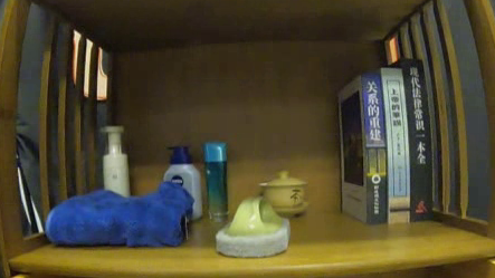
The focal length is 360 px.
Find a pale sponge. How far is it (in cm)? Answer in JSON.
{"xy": [253, 230], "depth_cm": 37.1}
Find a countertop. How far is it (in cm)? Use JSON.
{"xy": [372, 251], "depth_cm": 36.1}
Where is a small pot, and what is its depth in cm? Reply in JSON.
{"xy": [287, 194], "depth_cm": 59.1}
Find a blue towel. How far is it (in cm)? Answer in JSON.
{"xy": [122, 220], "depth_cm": 39.4}
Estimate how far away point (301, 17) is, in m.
0.52
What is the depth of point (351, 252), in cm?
36.0
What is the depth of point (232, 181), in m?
0.67
